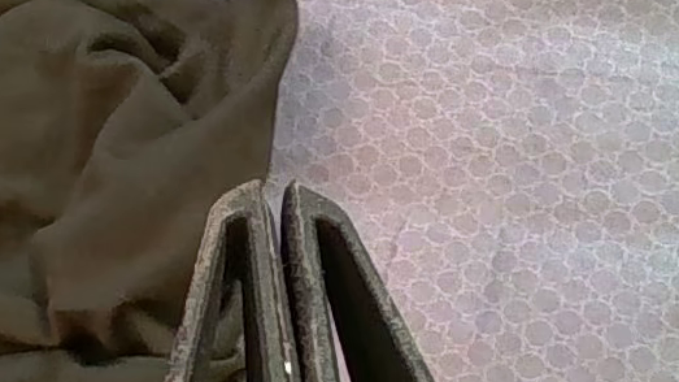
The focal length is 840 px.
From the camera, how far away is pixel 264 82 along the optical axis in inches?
8.78

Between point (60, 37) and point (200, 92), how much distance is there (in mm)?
43

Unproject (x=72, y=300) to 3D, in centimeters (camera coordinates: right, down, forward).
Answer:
(-7.0, 2.9, 20.8)

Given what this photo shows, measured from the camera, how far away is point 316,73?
0.808ft

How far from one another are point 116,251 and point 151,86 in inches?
1.85

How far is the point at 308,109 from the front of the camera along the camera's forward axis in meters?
0.24

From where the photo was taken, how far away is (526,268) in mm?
229

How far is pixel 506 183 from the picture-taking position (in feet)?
0.77

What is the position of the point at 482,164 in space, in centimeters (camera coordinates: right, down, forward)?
(3.8, -0.7, 23.7)

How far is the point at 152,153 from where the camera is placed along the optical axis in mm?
217

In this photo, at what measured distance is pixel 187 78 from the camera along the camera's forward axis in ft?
0.77

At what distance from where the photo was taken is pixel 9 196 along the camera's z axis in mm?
223

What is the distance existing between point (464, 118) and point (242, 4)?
71mm

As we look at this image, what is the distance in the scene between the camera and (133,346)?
216 mm

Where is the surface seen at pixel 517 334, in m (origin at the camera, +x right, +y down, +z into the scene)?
(0.045, 0.038, 0.225)

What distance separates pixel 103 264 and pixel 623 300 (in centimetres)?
13.4

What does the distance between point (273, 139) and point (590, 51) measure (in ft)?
0.30
